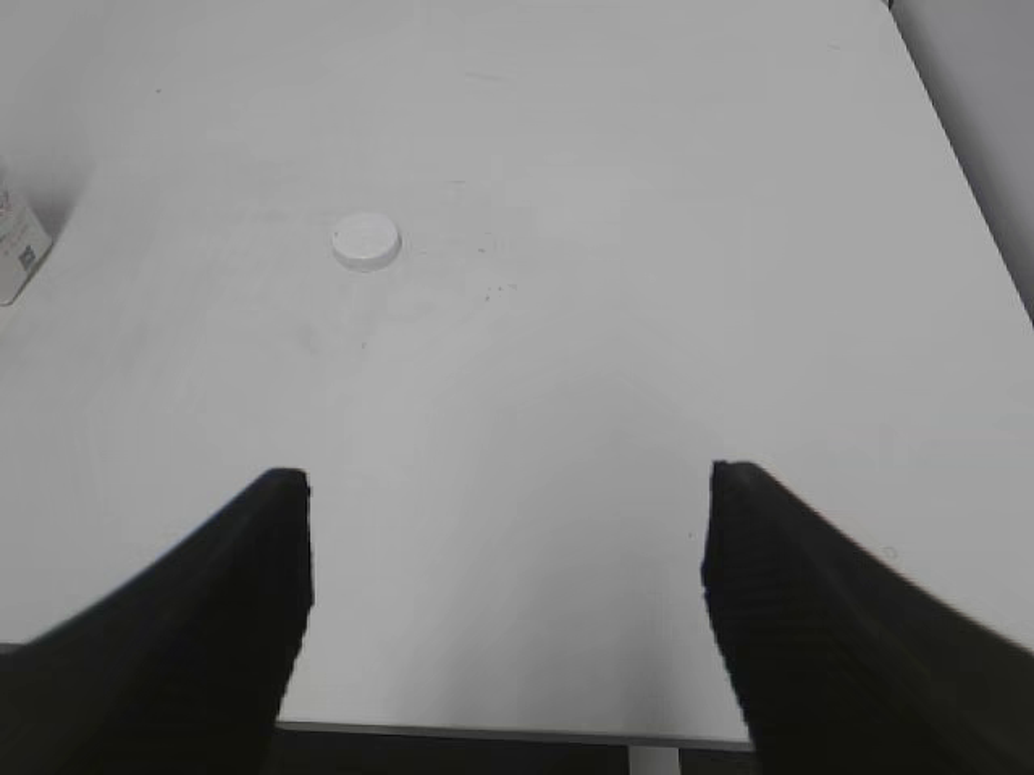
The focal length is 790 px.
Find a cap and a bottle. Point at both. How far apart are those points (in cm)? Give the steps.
Cap: at (367, 241), depth ≈ 47.2 cm
Bottle: at (18, 242), depth ≈ 44.0 cm
Difference in the image plane ≈ 18.5 cm
Depth difference = 47.2 - 44.0 = 3.2 cm
Total distance = √(difference in the image plane² + depth difference²) = √(18.5² + 3.2²) = 18.8 cm
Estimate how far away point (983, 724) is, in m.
0.060
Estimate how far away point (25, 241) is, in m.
0.445
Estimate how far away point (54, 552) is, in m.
0.354
